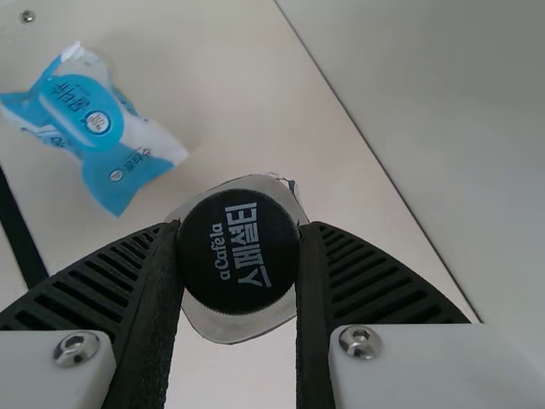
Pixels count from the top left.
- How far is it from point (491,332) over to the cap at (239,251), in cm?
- 6.5 cm
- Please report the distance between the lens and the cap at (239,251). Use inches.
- 4.2 in
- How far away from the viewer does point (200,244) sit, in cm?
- 10.9 cm
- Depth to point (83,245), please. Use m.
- 0.306 m
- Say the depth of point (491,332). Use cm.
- 6.7 cm
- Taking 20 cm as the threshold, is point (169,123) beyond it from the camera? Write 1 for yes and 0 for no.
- 1
